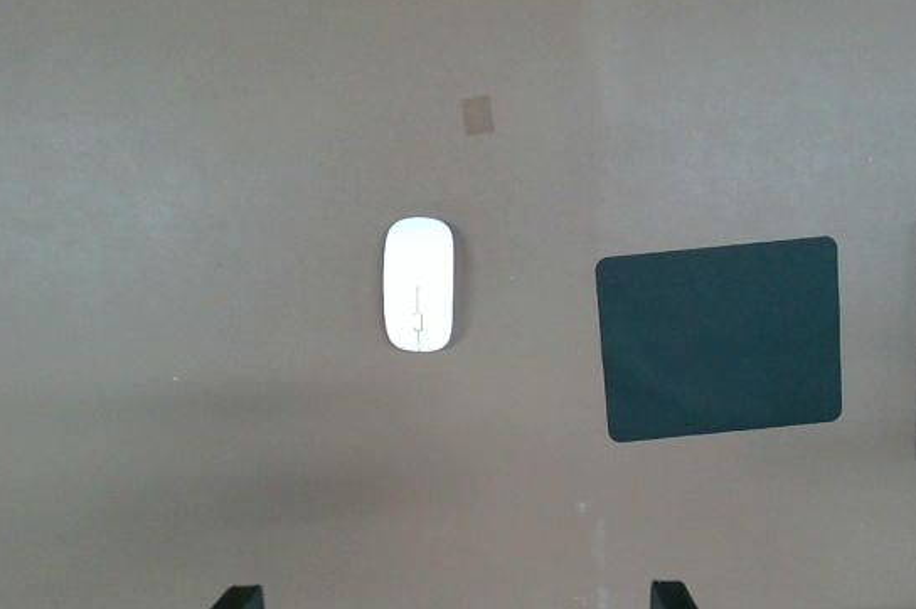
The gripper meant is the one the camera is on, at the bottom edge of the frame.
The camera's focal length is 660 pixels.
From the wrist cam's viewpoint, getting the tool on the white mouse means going up.
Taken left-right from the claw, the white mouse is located 2.3 inches left.
